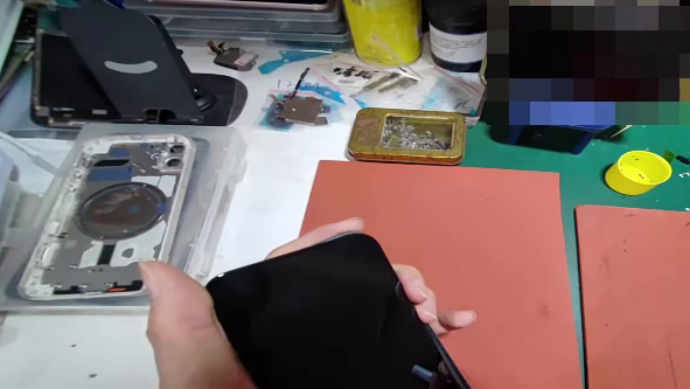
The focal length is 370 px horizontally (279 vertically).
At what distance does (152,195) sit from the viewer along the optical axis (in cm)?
28.9

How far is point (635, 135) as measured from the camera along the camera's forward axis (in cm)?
28.0

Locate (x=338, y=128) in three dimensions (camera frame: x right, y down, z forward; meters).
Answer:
(-0.001, -0.071, 0.333)

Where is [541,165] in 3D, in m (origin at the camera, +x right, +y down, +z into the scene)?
(0.157, -0.034, 0.276)

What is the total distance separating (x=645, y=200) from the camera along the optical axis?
9.58 inches

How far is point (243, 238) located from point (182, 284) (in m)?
0.14

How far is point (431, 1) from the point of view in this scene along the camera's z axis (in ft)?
1.03

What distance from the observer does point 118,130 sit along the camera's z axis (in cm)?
34.1

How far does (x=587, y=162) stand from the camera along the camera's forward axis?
270 millimetres

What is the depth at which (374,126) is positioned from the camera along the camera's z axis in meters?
0.31

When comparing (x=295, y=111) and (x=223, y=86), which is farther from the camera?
(x=223, y=86)

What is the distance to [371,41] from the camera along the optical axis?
35.6 centimetres

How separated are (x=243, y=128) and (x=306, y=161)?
0.07 m

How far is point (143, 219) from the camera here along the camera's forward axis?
11.03 inches

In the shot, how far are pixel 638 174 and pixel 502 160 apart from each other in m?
0.10

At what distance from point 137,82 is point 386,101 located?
6.91 inches

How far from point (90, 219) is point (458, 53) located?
0.31 metres

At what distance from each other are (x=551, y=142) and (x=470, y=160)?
0.07 m

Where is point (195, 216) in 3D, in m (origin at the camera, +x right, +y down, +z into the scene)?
(-0.092, 0.021, 0.280)
